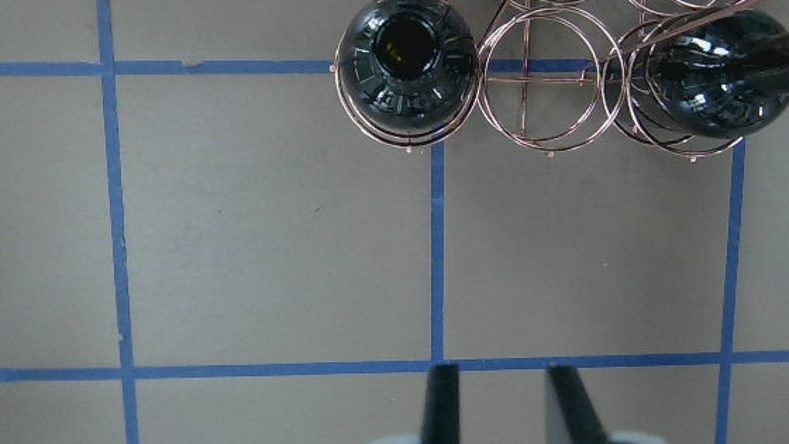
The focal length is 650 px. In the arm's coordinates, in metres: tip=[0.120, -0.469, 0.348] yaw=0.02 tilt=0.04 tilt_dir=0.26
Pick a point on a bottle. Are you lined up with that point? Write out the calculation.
Bottle: pixel (719, 81)
Spot straight below the gripper: (452, 202)
Offset right in the picture: about 0.129 m
Offset up in the picture: about 0.084 m
Picture right, in the arm's axes = (cos(yaw), sin(yaw)) = (cos(0.02), sin(0.02)) = (1.000, 0.020)
Picture up, in the arm's axes = (-sin(yaw), cos(yaw)) = (-0.020, 1.000)
Move = offset right * picture right + offset up * picture up = 0.129 * (1.000, 0.020) + 0.084 * (-0.020, 1.000) = (0.127, 0.087) m
Goal = tip + move = (0.120, -0.469) + (0.127, 0.087) = (0.247, -0.382) m
Length of the move = sqrt(0.127^2 + 0.087^2) = 0.154 m
Lined up (within 0.02 m)? 0.154 >= 0.02, so no
